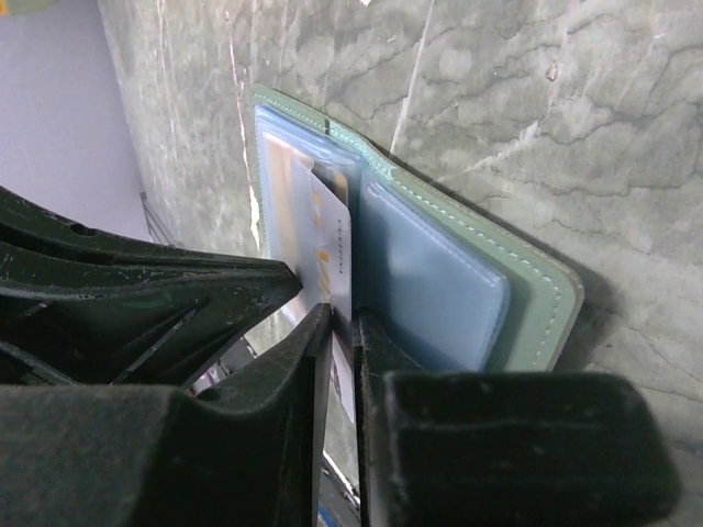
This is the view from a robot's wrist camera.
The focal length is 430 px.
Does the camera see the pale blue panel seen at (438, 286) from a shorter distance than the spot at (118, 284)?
Yep.

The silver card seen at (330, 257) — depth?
145mm.

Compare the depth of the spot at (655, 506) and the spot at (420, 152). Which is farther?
The spot at (420, 152).

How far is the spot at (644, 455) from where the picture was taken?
31mm.

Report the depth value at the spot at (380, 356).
98mm.

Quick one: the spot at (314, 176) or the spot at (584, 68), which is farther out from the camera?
The spot at (314, 176).

